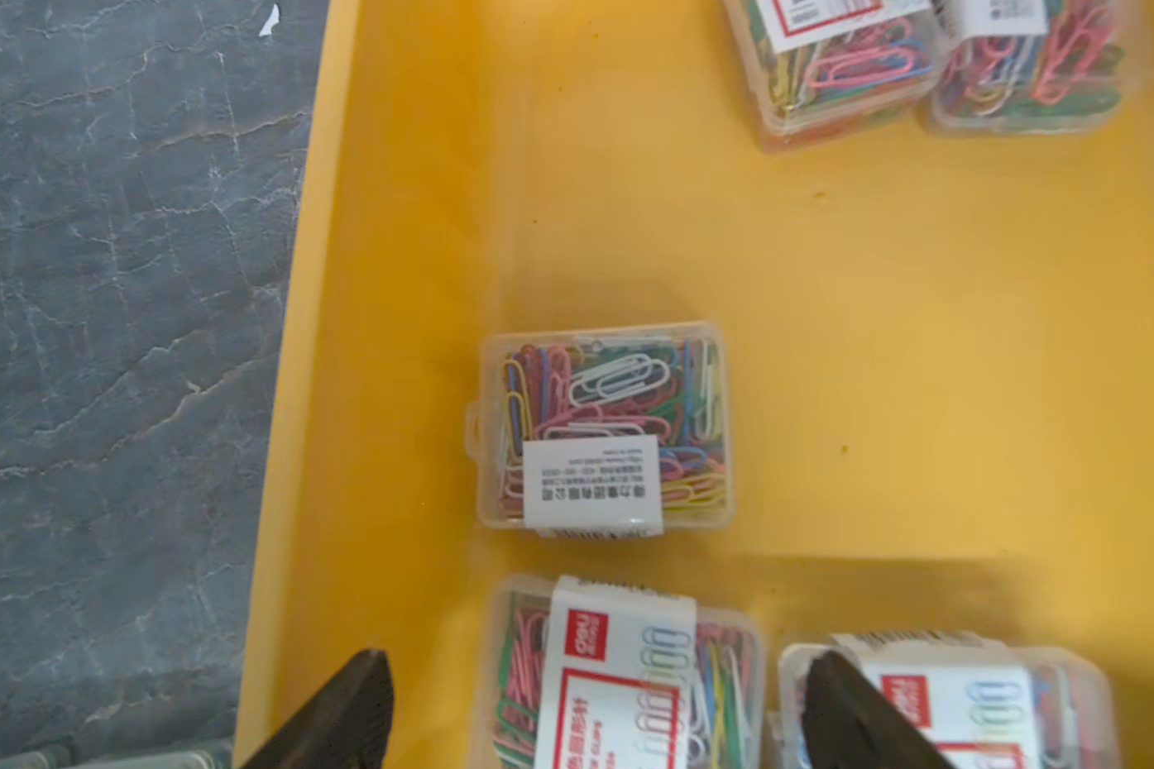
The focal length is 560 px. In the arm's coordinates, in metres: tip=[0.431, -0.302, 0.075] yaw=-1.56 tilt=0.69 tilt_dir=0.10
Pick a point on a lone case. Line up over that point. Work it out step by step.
Lone case: pixel (605, 429)
Where the gripper would land: (613, 614)
Error right in the image ≈ -0.002 m
Error up in the image ≈ 0.043 m
Image right, in the arm's axes = (cos(yaw), sin(yaw)) = (cos(-1.56), sin(-1.56)) = (0.011, -1.000)
Image up, in the arm's axes = (-sin(yaw), cos(yaw)) = (1.000, 0.011)
Move = error right × image right + error up × image up = -0.002 × (0.011, -1.000) + 0.043 × (1.000, 0.011) = (0.043, 0.002) m
Target = tip + move = (0.431, -0.302) + (0.043, 0.002) = (0.474, -0.300) m
Distance to move = √(0.043² + 0.002²) = 0.043 m
Lined up before the move (within 0.02 m)? 0.043 ≥ 0.02, so no
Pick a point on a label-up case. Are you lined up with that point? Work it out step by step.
Label-up case: pixel (620, 712)
Where the gripper would land: (613, 614)
Error right in the image ≈ 0.001 m
Error up in the image ≈ -0.020 m
Image right, in the arm's axes = (cos(yaw), sin(yaw)) = (cos(-1.56), sin(-1.56)) = (0.011, -1.000)
Image up, in the arm's axes = (-sin(yaw), cos(yaw)) = (1.000, 0.011)
Move = error right × image right + error up × image up = 0.001 × (0.011, -1.000) + (-0.020) × (1.000, 0.011) = (-0.020, -0.001) m
Target = tip + move = (0.431, -0.302) + (-0.020, -0.001) = (0.411, -0.303) m
Distance to move = √((-0.020)² + (-0.001)²) = 0.02002 m
Lined up (within 0.02 m)? 0.02002 ≥ 0.02, so no
